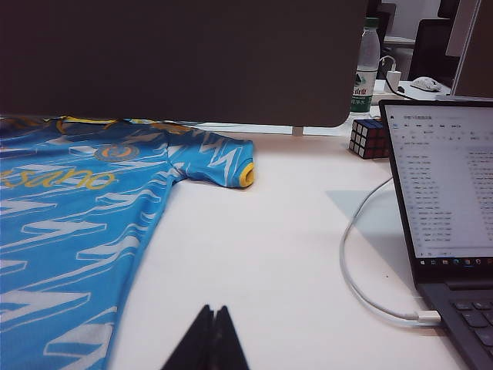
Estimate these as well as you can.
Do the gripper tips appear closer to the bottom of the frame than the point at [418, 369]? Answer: No.
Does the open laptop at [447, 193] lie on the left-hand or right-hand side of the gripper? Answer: The open laptop at [447, 193] lies to the gripper's right.
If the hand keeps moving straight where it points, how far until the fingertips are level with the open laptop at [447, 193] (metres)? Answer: Ignoring sideways offset, the open laptop at [447, 193] is ahead of the fingertips along the gripper's pointing direction by 0.245 metres.
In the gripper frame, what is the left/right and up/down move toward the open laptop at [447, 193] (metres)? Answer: The sideways and vertical offset from the gripper's axis to the open laptop at [447, 193] is 0.205 metres to the right and 0.116 metres down.
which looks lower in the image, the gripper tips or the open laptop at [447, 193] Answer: In the image, the gripper tips appear lower than the open laptop at [447, 193].
